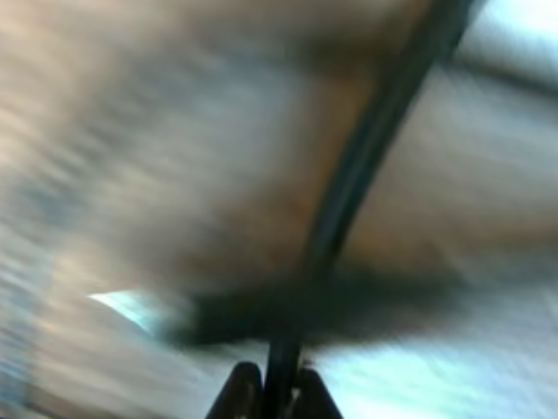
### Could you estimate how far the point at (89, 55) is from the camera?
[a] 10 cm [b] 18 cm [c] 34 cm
[a]

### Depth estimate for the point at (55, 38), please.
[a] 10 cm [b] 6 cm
[a]

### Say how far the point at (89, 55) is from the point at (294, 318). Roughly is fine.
6 cm.

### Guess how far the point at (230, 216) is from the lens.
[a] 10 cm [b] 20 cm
[a]

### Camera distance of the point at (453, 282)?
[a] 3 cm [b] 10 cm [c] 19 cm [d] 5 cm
[b]

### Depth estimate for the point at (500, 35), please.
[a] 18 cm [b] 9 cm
[b]

